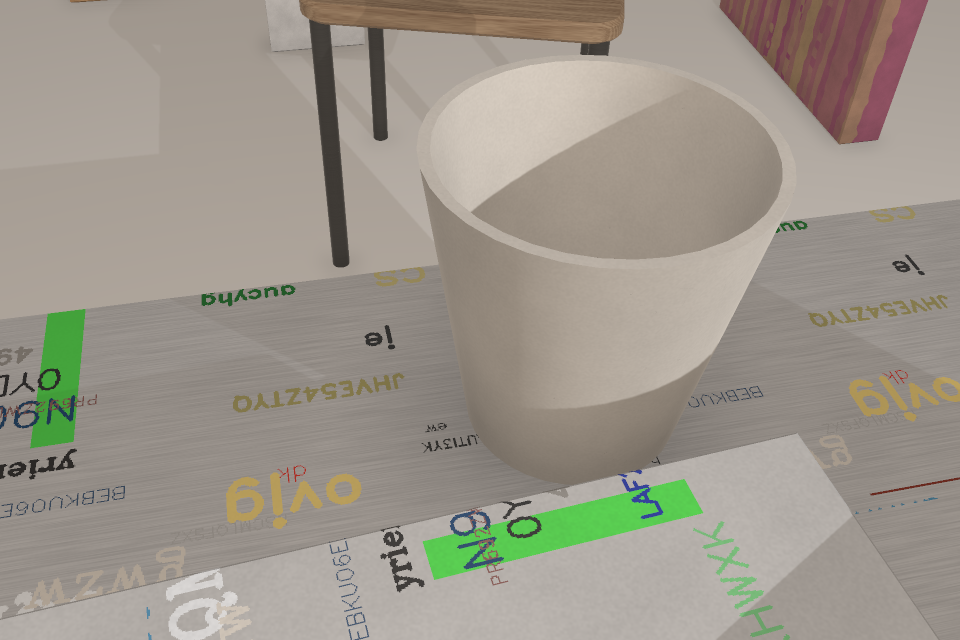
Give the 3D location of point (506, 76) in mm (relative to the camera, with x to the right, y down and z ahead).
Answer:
(7, -61, 247)

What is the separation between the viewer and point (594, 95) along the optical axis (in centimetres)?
25.6

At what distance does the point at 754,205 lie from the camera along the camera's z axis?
0.233 m

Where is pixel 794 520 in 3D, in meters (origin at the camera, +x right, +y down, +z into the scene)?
(0.055, 0.035, 0.170)

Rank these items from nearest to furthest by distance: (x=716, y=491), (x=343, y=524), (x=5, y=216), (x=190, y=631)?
(x=190, y=631), (x=716, y=491), (x=343, y=524), (x=5, y=216)

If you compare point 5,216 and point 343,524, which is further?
point 5,216

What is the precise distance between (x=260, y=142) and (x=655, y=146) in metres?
1.707

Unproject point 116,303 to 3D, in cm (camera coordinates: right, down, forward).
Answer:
(-57.0, -2.6, 153.8)

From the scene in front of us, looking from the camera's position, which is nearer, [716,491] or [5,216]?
[716,491]

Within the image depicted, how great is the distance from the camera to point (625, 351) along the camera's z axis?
21.3 centimetres

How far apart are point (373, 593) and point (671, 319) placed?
0.288 feet

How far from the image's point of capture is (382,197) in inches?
69.23

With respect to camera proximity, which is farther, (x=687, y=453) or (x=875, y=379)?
(x=875, y=379)

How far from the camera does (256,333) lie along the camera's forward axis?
0.298 m

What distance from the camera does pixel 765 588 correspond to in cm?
16.0

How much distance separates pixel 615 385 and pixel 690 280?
0.118ft

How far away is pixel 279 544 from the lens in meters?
0.244

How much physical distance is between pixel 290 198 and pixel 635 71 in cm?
155.2

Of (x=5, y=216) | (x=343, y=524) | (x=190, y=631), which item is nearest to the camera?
(x=190, y=631)

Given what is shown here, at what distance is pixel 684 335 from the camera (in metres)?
0.215

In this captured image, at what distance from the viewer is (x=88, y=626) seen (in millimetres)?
152

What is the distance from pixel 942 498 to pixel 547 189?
0.438 ft

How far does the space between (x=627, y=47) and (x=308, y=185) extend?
0.844 m
